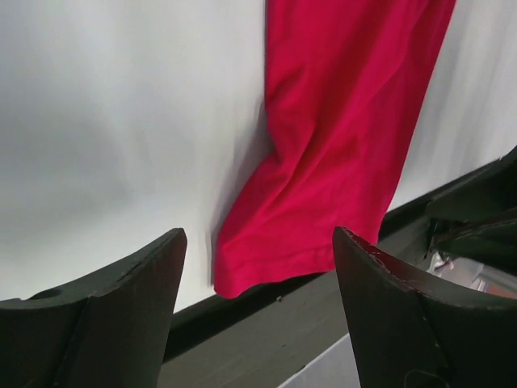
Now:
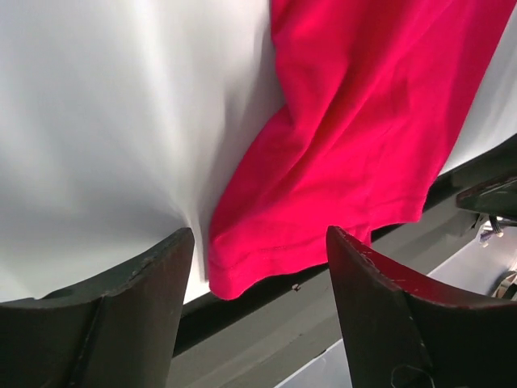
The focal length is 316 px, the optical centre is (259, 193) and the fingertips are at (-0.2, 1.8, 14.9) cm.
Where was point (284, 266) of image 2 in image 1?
[272, 274]
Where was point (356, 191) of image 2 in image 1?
[325, 218]
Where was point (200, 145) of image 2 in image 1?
[215, 175]
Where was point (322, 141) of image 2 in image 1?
[299, 177]
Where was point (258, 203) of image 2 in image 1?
[254, 219]
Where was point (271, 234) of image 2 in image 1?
[263, 247]
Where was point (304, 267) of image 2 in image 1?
[287, 276]
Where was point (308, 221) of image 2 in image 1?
[289, 239]
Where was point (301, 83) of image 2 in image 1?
[284, 137]
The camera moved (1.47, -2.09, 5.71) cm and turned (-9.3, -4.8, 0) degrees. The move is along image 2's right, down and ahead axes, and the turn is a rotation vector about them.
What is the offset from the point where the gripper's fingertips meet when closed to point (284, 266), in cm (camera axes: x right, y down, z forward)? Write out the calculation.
Same point in image 1: (272, 274)
Lens distortion: small
With the camera's turn undone = (272, 274) rotated by (9.3, 4.8, 0) degrees = (298, 221)
Shift in y = 221 - 266 = -45 px
Pixels from centre = 221 - 193 = 28 px
Depth = (focal length · move down - pixels from centre · move ahead) / shift = (316 · (-2.09) - 28 · 5.71) / (-45) = (-660.44 - 159.88) / (-45) = -820.32 / (-45) = 18.2 cm
Right of the camera = (x - centre x) · depth / focal length = (284 - 259) · 18.2 / 316 = 1.4 cm
Down from the camera = (y - centre y) · depth / focal length = (266 - 193) · 18.2 / 316 = 4.2 cm
Offset = (right, down, depth) - fingertips = (1.4, 4.2, 18.2) - (-0.2, 1.8, 14.9) = (1.6, 2.4, 3.3) cm
Would closing now pinch that exact spot? no
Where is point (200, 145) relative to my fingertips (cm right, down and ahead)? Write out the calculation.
Same point in image 1: (215, 175)
Lens distortion: small
With the camera's turn undone = (215, 175) rotated by (9.3, 4.8, 0) degrees = (241, 123)
Shift in x = 241 - 200 = 41 px
Pixels from centre = 241 - 259 = -18 px
Depth = (focal length · move right - pixels from centre · move ahead) / shift = (316 · 1.47 - (-18) · 5.71) / 41 = (464.52 - (-102.78)) / 41 = 567.3 / 41 = 13.8 cm
Right of the camera = (x - centre x) · depth / focal length = (200 - 259) · 13.8 / 316 = -2.6 cm
Down from the camera = (y - centre y) · depth / focal length = (145 - 193) · 13.8 / 316 = -2.1 cm
Offset = (right, down, depth) - fingertips = (-2.6, -2.1, 13.8) - (-0.2, 1.8, 14.9) = (-2.4, -3.9, -1.1) cm
Would closing now pinch that exact spot? no
